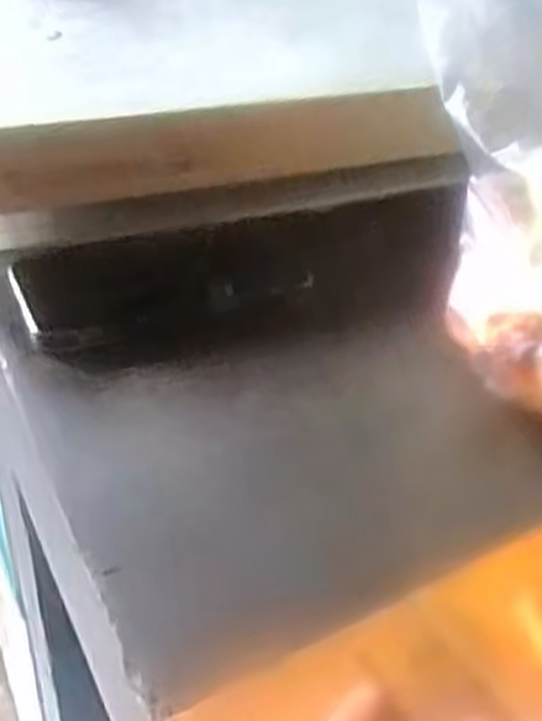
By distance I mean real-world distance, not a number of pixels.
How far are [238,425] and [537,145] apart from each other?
18.8cm

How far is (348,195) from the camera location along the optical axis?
23.48 inches

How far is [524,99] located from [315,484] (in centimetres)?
19.8

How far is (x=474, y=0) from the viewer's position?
0.395 meters

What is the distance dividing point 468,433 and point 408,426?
0.028 m

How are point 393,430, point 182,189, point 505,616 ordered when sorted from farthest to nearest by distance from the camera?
point 182,189
point 393,430
point 505,616

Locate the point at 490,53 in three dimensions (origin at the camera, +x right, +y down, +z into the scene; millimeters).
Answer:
(100, -139, 410)

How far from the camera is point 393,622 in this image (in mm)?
318

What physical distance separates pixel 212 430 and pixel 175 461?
25mm

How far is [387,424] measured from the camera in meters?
0.424

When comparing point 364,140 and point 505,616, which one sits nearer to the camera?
point 505,616

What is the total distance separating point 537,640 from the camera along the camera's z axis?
12.10 inches

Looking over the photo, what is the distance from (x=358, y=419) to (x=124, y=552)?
12.4cm

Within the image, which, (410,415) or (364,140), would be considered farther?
(364,140)

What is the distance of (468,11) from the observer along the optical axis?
1.322 ft

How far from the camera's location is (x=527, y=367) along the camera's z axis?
16.43 inches

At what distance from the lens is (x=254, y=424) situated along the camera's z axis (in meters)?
0.422

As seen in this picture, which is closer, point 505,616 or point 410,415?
point 505,616

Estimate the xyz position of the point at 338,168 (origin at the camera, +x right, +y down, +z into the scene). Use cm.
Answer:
(4.3, -12.0, 57.7)

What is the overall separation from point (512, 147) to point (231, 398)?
17.5cm

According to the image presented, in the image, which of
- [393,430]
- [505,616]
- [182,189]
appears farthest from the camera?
[182,189]

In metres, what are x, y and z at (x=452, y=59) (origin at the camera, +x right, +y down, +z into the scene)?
(0.086, -0.142, 0.428)

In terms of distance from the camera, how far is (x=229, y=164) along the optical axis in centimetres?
54.1
